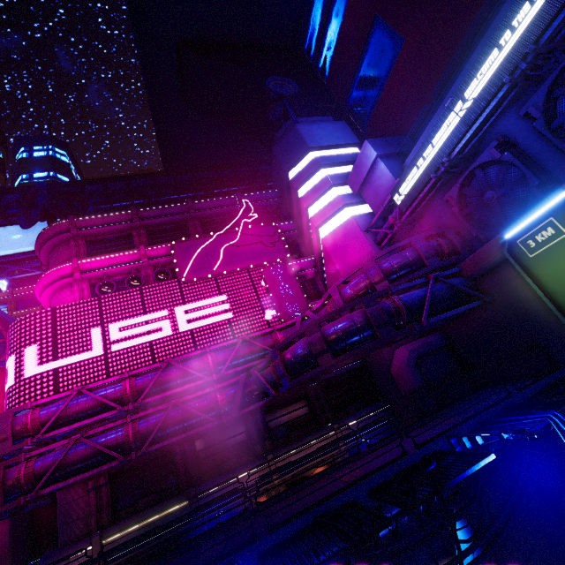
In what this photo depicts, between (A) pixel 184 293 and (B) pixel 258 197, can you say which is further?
(B) pixel 258 197

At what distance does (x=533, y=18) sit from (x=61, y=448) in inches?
1203

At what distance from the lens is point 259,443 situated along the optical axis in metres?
19.4

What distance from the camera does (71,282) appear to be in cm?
2283

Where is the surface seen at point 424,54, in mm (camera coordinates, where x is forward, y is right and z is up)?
(23438, 11755, 18933)

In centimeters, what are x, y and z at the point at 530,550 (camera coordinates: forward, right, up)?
(1268, 1111, -1203)

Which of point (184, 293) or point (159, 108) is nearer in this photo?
point (184, 293)

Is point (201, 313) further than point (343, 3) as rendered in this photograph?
No

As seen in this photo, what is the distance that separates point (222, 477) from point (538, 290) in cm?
1952

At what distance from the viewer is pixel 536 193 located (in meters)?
13.0

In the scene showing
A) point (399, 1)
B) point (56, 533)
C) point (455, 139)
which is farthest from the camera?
point (399, 1)

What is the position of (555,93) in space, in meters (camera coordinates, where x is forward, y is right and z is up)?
(11.87, 11.48, 7.95)

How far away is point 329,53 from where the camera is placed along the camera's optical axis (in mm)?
34562

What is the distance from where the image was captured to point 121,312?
819 inches

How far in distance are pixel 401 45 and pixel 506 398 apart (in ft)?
97.4

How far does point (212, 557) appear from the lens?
26.4 ft

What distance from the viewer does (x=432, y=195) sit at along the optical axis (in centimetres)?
1819

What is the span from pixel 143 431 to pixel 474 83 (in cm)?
2456

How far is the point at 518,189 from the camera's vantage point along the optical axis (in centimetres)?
1406

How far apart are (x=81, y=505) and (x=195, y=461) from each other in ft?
21.7

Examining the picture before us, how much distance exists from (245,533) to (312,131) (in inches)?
1214

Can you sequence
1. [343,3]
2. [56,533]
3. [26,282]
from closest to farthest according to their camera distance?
[56,533]
[343,3]
[26,282]

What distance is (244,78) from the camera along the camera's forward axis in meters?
40.5
